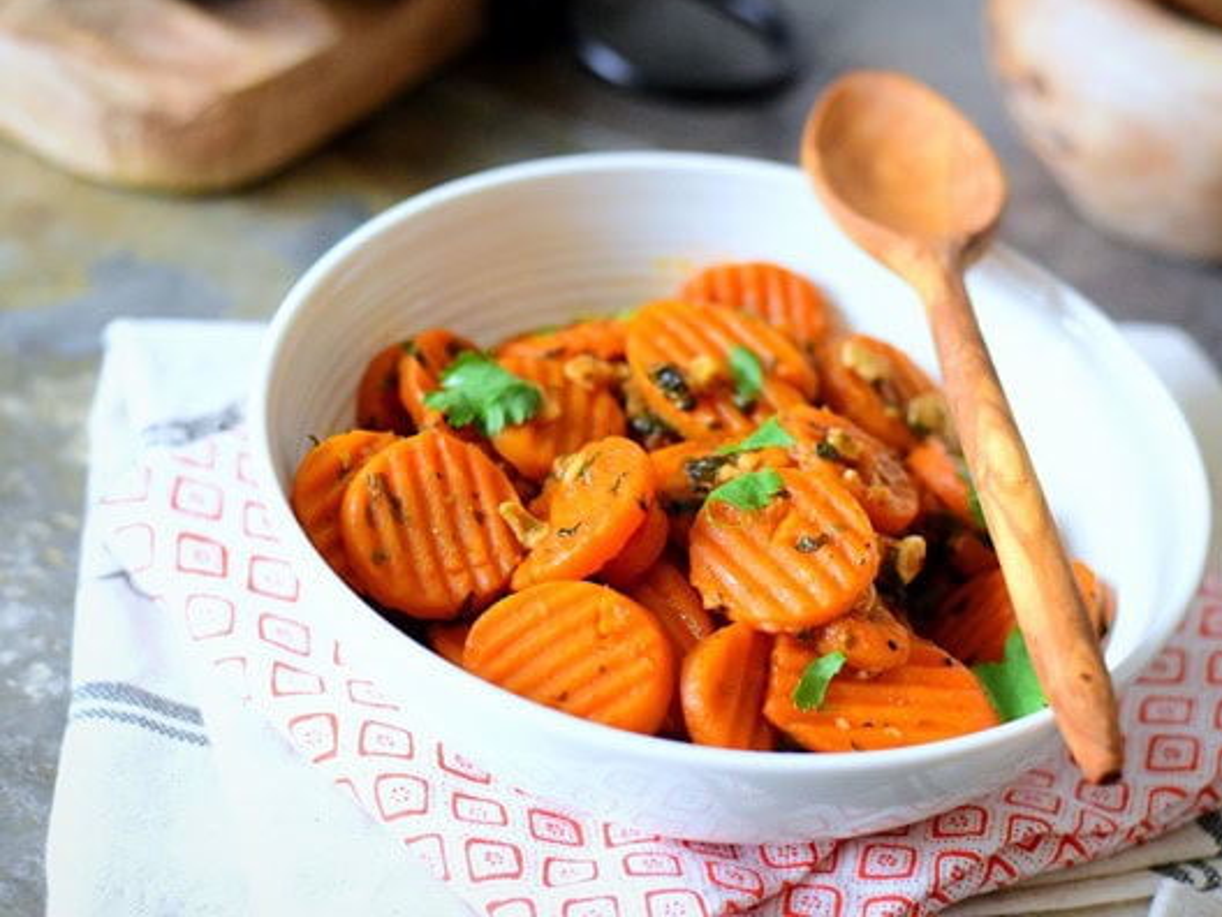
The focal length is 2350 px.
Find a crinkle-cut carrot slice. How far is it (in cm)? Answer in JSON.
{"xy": [878, 702], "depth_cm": 44.2}
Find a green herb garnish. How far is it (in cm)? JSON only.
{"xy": [482, 394], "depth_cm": 48.1}
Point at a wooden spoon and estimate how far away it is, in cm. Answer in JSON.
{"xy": [933, 239], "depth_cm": 51.7}
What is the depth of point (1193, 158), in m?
0.65
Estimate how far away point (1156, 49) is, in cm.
64.3
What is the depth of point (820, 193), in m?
0.53
